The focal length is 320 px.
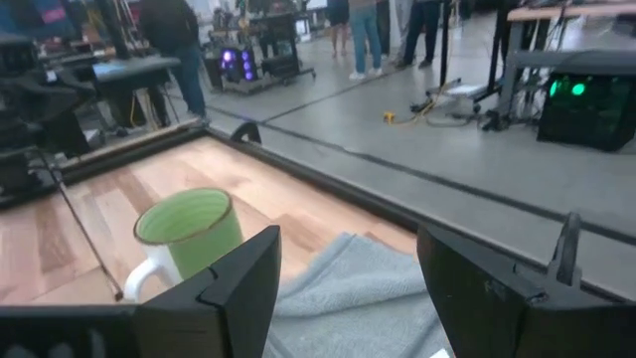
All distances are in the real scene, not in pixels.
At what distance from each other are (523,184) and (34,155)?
7.229ft

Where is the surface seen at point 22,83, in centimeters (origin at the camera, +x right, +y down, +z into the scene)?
(-40.2, -13.3, 43.2)

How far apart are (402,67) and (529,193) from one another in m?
3.329

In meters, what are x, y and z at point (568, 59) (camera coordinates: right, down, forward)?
(1.685, -0.821, 2.146)

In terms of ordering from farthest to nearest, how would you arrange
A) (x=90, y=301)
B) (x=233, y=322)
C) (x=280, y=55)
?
(x=280, y=55)
(x=90, y=301)
(x=233, y=322)

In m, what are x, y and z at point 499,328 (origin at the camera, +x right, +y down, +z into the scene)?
(0.037, 0.030, 0.066)

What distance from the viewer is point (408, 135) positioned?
2.782 m

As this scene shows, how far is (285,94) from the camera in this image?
4499 mm

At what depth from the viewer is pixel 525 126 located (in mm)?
2619

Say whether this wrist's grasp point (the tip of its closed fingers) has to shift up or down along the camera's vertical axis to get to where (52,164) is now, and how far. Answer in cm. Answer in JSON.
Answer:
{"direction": "up", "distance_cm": 5.2}

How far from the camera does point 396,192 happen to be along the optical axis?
2047 mm

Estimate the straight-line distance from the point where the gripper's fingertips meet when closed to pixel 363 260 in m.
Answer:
0.232

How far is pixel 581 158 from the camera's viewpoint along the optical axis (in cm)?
208.1

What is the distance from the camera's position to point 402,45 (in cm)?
427.2

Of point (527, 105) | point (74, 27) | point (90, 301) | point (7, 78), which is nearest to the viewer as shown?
point (90, 301)

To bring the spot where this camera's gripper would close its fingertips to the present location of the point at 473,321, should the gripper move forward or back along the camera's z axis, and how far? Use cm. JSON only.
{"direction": "back", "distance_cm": 3.4}

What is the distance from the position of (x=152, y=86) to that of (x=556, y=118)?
8.349 ft

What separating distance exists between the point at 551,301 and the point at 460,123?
10.216 feet

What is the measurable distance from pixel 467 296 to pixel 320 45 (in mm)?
6152

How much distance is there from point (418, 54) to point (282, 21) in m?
2.030

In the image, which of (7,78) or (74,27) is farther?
(74,27)

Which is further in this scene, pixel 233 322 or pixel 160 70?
pixel 160 70

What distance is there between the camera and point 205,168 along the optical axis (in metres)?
0.628

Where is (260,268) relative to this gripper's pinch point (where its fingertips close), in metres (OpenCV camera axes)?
(-0.025, 0.003, -0.028)

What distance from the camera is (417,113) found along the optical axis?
126.20 inches

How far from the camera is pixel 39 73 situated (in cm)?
47.6
